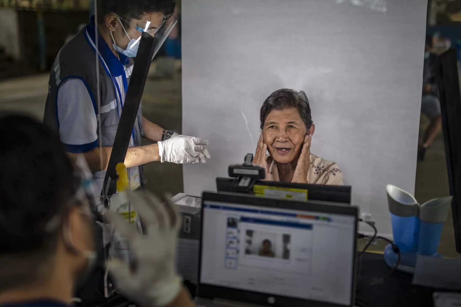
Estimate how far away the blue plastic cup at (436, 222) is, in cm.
138.4
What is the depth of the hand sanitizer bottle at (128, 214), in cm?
129.1
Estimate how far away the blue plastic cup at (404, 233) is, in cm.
144.7
